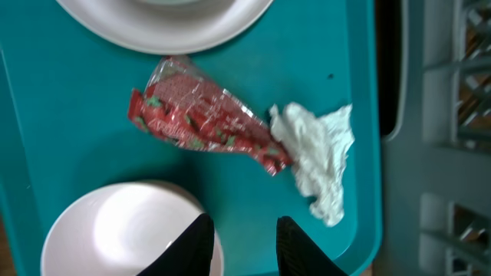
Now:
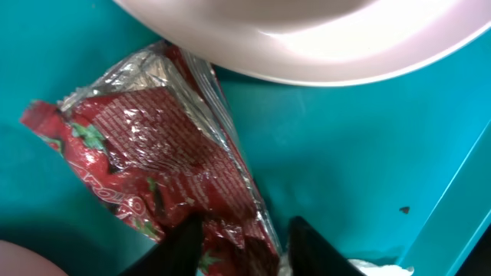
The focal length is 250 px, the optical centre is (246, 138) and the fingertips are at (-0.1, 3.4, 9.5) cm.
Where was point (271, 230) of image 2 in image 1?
[253, 114]
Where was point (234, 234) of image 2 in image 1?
[236, 124]
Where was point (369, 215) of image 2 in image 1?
[311, 88]
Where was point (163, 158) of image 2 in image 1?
[187, 99]
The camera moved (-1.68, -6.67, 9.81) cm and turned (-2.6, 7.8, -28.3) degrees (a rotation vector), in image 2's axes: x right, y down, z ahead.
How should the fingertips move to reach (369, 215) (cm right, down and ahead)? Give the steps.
Same point in image 1: (311, 88)
Lens distortion: small
Without the rotation = (311, 88) rotated by (2.6, -7.8, 28.3) degrees = (295, 106)
Shift in y = 106 − 215 = -109 px
Pixels from centre = 106 − 138 = -32 px
Depth = (focal length × move down − pixels from centre × move ahead) ÷ shift = (250 × (-6.67) − (-32) × 9.81) ÷ (-109) = (-1667.5 − (-313.92)) ÷ (-109) = -1353.58 ÷ (-109) = 12.4 cm
Right of the camera = (x − centre x) × depth ÷ focal length = (369 − 246) × 12.4 ÷ 250 = 6.1 cm
Down from the camera = (y − centre y) × depth ÷ focal length = (215 − 138) × 12.4 ÷ 250 = 3.8 cm
From the fingertips = (right, down, depth) − fingertips = (6.1, 3.8, 12.4) − (-0.1, 3.4, 9.5) = (6.2, 0.4, 2.9) cm
Is that point where the fingertips would close? no
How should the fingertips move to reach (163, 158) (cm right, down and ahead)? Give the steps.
Same point in image 1: (187, 99)
Lens distortion: small
Without the rotation = (187, 99) rotated by (2.6, -7.8, 28.3) degrees = (180, 53)
Shift in y = 53 − 158 = -105 px
Pixels from centre = 53 − 138 = -85 px
Depth = (focal length × move down − pixels from centre × move ahead) ÷ shift = (250 × (-6.67) − (-85) × 9.81) ÷ (-105) = (-1667.5 − (-833.85)) ÷ (-105) = -833.65 ÷ (-105) = 7.9 cm
Right of the camera = (x − centre x) × depth ÷ focal length = (163 − 246) × 7.9 ÷ 250 = -2.6 cm
Down from the camera = (y − centre y) × depth ÷ focal length = (158 − 138) × 7.9 ÷ 250 = 0.6 cm
From the fingertips = (right, down, depth) − fingertips = (-2.6, 0.6, 7.9) − (-0.1, 3.4, 9.5) = (-2.5, -2.8, -1.6) cm
Is that point where the fingertips would close? no
